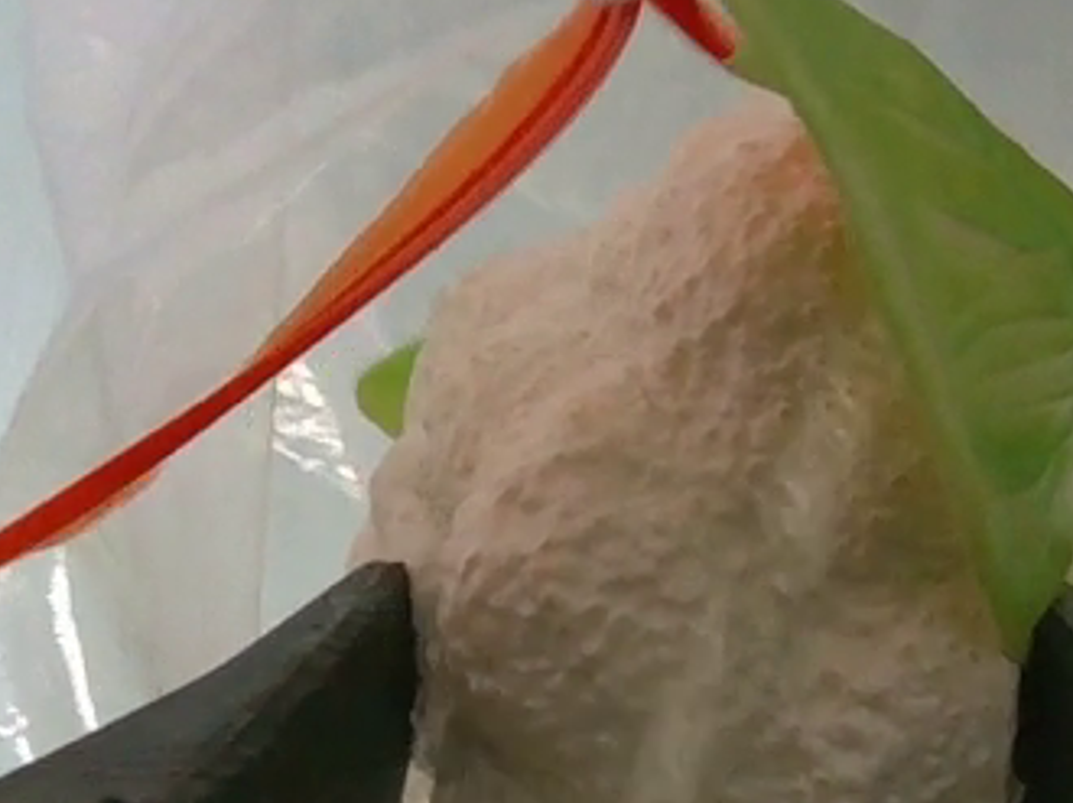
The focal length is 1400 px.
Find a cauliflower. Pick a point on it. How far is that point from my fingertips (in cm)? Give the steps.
Where the fingertips would meet: at (702, 596), depth ≈ 14.9 cm
Cauliflower: at (710, 785), depth ≈ 12.1 cm
Forward = object depth - fingertip depth = 12.1 - 14.9 = -2.8 cm
Right of the fingertips ≈ 0.1 cm
Down from the fingertips ≈ 1.3 cm
Total distance = √(forward² + right² + down²) = √((-2.8)² + 0.1² + 1.3²) = 3.1 cm
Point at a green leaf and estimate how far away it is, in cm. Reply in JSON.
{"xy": [996, 264], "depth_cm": 12.3}
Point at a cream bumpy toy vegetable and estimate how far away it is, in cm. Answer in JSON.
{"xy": [768, 411], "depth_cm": 12.4}
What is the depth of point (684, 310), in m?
0.13
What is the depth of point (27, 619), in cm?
40.7
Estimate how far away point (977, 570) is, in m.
0.12
